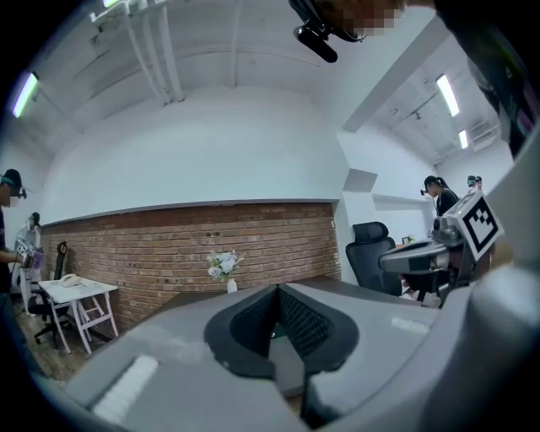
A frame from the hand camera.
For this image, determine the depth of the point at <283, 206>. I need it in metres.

1.076 metres

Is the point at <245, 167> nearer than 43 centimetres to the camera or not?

no

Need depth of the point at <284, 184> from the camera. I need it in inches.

38.3 inches

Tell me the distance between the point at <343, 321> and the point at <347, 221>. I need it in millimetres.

1102 millimetres

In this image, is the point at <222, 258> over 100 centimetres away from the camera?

no

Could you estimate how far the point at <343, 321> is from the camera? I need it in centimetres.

5.1 centimetres

